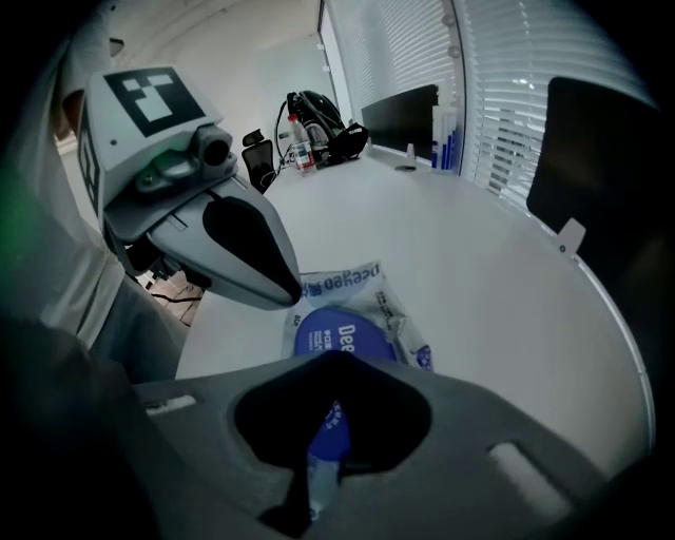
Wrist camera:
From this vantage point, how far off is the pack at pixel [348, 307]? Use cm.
13.2 centimetres
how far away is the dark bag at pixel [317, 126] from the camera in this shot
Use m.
0.574 metres
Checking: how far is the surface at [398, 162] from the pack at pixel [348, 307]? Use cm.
56.7 centimetres
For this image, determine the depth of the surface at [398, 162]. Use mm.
477 millimetres
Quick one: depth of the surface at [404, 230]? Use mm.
223 millimetres
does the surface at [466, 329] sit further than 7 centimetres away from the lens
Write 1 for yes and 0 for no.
1
